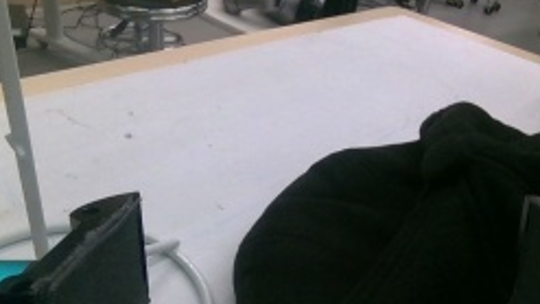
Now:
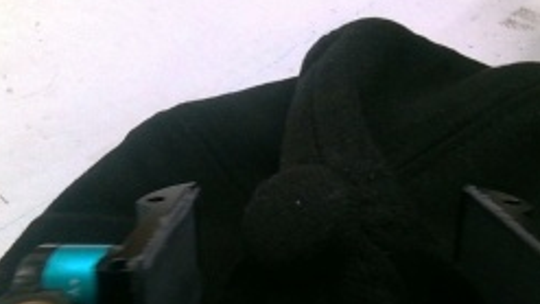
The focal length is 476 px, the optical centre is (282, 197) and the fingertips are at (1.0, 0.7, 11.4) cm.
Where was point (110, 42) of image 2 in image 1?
[267, 120]
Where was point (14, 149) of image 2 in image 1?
[220, 180]
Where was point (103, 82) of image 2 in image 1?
[267, 144]
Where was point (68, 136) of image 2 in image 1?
[251, 174]
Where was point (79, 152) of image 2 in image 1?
[260, 183]
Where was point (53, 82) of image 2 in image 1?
[235, 142]
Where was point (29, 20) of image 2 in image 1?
[213, 104]
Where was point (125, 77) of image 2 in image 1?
[281, 142]
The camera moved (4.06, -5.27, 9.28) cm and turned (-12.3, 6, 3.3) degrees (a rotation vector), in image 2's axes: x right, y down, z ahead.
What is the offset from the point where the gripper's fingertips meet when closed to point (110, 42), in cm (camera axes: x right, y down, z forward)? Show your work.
Same point in image 1: (267, 120)
Lens distortion: small
With the camera's turn undone = (267, 120) rotated by (12.3, -6, -3.3) degrees = (206, 11)
Disparity in x = 206 - 110 = 96 px
Pixels from centre = 206 - 282 = -76 px
Depth = (focal length * move right - pixels from centre * move ahead) / disparity = (476 * 4.06 - (-76) * 9.28) / 96 = (1932.56 - (-705.28)) / 96 = 2637.84 / 96 = 27.5 cm
Right of the camera = (x - centre x) * depth / focal length = (110 - 282) * 27.5 / 476 = -9.9 cm
Down from the camera = (y - centre y) * depth / focal length = (42 - 197) * 27.5 / 476 = -9.0 cm
From the fingertips = (right, down, depth) - fingertips = (-9.9, -9.0, 27.5) - (1.0, 0.7, 11.4) = (-10.9, -9.7, 16.1) cm
Would closing now pinch that exact spot? no
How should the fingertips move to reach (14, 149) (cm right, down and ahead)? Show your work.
Same point in image 1: (220, 180)
Lens distortion: small
With the camera's turn undone = (220, 180) rotated by (12.3, -6, -3.3) degrees = (162, 79)
Disparity in x = 162 - 14 = 148 px
Pixels from centre = 162 - 282 = -120 px
Depth = (focal length * move right - pixels from centre * move ahead) / disparity = (476 * 4.06 - (-120) * 9.28) / 148 = (1932.56 - (-1113.6)) / 148 = 3046.16 / 148 = 20.6 cm
Right of the camera = (x - centre x) * depth / focal length = (14 - 282) * 20.6 / 476 = -11.6 cm
Down from the camera = (y - centre y) * depth / focal length = (149 - 197) * 20.6 / 476 = -2.1 cm
From the fingertips = (right, down, depth) - fingertips = (-11.6, -2.1, 20.6) - (1.0, 0.7, 11.4) = (-12.6, -2.8, 9.2) cm
Would closing now pinch that exact spot? no
